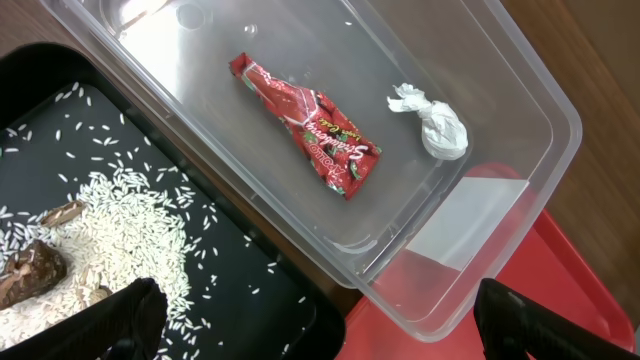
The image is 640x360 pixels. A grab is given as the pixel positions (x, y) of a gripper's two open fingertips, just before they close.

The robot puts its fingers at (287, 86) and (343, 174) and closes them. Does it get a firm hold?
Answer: No

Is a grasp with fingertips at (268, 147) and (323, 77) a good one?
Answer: Yes

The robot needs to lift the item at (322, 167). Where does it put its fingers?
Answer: [[279, 150], [329, 89]]

